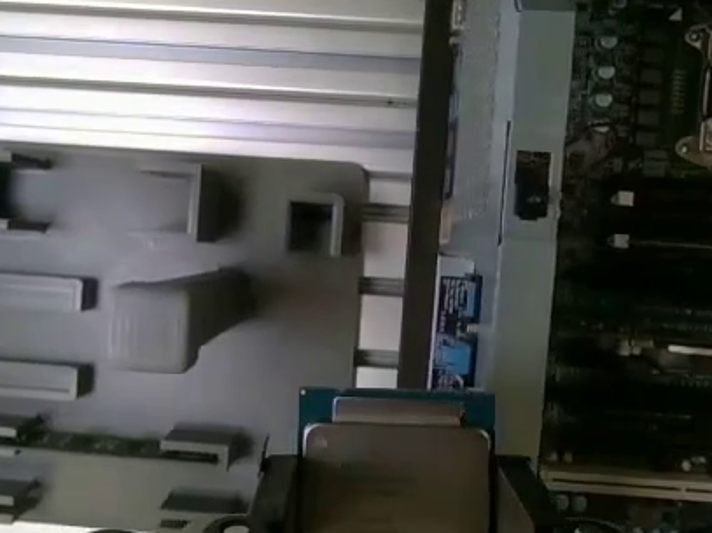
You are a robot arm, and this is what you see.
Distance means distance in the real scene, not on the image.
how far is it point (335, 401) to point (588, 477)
0.232 meters
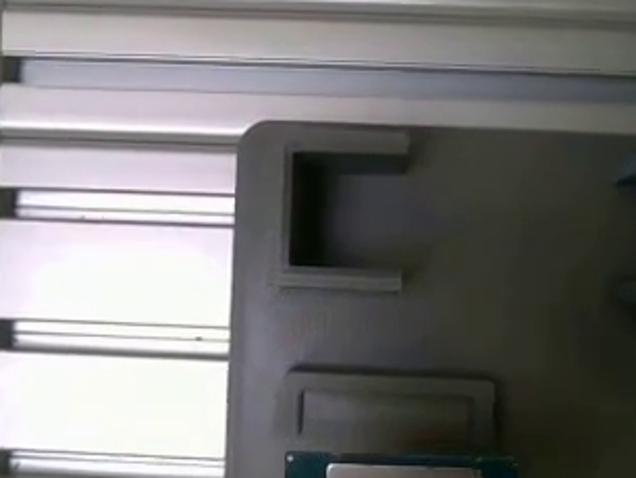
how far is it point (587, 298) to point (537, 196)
0.032 meters
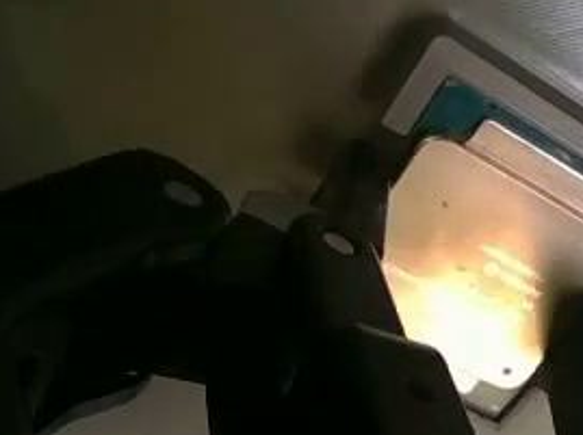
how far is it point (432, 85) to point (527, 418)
0.077 meters
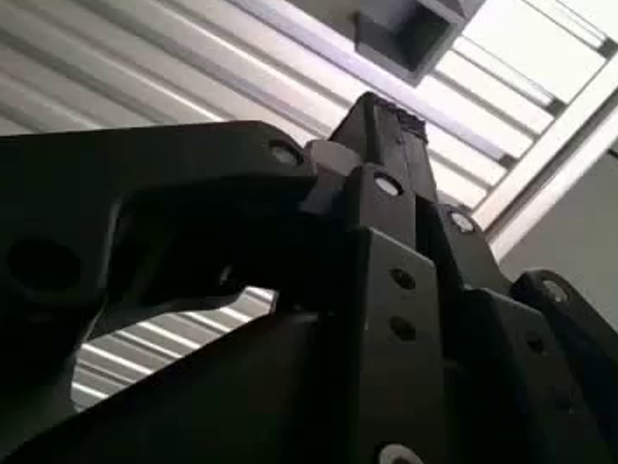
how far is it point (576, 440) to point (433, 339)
0.019 meters
